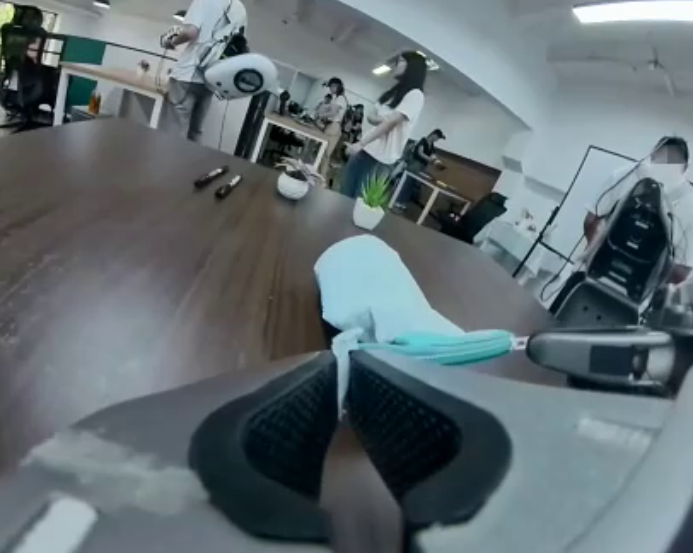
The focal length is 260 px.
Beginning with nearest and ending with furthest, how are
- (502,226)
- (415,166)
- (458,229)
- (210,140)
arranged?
(210,140)
(502,226)
(458,229)
(415,166)

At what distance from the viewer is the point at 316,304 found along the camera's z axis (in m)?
0.27

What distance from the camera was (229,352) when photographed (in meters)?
0.18

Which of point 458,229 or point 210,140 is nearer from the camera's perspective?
point 210,140

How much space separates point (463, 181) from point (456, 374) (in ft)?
14.64

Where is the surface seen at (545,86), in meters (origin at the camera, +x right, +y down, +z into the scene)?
(2.718, -2.365, 2.326)

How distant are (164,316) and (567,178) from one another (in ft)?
11.72

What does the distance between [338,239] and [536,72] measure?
393.4cm

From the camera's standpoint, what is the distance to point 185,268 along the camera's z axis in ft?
0.73

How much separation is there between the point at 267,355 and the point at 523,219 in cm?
326.0

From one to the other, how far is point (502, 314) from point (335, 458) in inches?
16.13

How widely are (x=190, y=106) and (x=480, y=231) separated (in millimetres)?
3241

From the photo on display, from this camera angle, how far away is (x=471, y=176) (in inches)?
145.01

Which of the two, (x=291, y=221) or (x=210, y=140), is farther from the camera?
(x=210, y=140)

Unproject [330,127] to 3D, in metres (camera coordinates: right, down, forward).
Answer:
(-0.199, -1.891, 2.897)

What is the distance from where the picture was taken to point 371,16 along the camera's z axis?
1.69 m

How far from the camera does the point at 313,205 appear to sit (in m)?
0.50

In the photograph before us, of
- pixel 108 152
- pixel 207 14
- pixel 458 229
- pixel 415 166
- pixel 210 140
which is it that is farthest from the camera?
pixel 415 166

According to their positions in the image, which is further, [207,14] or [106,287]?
[207,14]

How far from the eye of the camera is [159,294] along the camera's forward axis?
18.6cm

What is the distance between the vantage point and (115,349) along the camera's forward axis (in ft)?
0.44

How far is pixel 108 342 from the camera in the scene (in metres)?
0.14

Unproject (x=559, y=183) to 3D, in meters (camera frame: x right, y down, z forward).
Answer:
(2.492, -0.959, 2.377)
